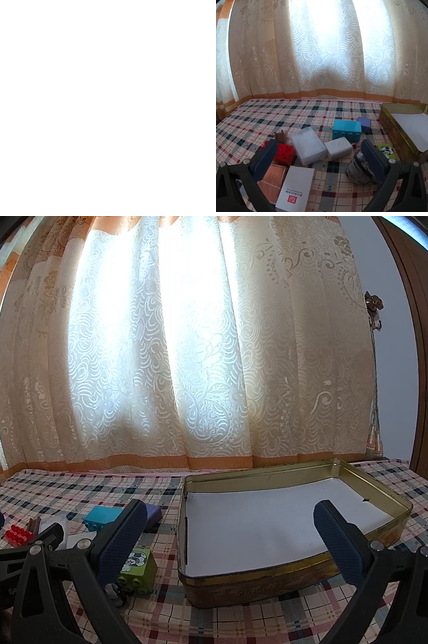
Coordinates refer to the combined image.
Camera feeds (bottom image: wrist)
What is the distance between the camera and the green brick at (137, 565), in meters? 0.153 meters
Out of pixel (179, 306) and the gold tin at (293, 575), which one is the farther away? pixel (179, 306)
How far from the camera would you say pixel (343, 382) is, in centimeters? 37.3 centimeters
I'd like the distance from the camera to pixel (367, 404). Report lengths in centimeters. 38.4 centimeters
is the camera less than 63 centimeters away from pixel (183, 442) yes
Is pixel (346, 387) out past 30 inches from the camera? no
